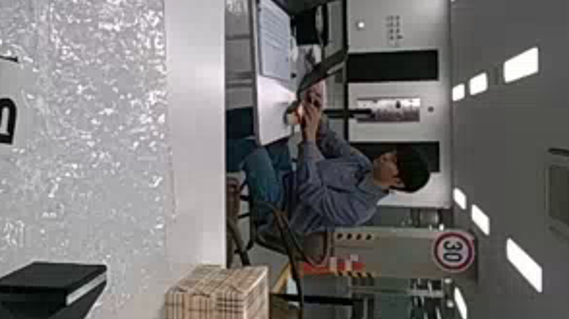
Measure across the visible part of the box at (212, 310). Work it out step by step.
Real size ≈ 12.4 cm
Opposite edges: (165, 310), (268, 310)
Size in the image = 268 − 165 = 103 px
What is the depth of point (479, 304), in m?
6.570
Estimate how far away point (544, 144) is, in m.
4.174
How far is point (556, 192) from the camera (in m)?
3.919
